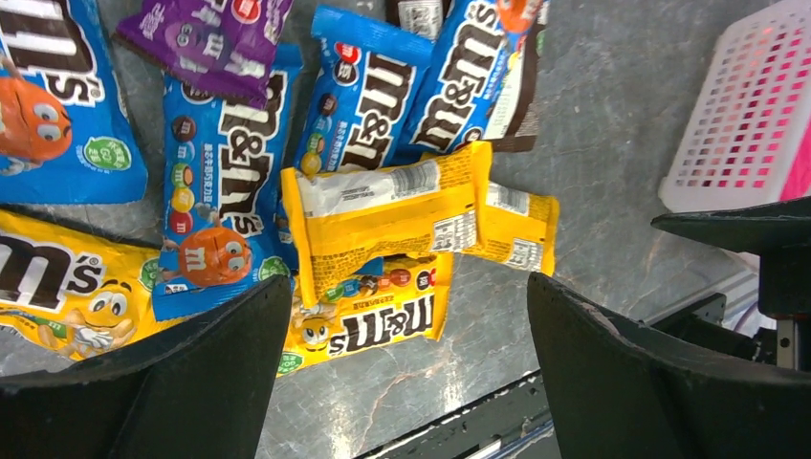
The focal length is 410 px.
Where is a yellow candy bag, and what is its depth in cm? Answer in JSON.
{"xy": [76, 277], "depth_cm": 16.3}
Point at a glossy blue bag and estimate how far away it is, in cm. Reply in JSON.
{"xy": [227, 136], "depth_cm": 18.2}
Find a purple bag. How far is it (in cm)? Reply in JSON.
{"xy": [209, 38], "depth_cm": 16.5}
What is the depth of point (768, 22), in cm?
36.7
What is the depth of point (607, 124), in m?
0.352
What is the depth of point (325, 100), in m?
0.203
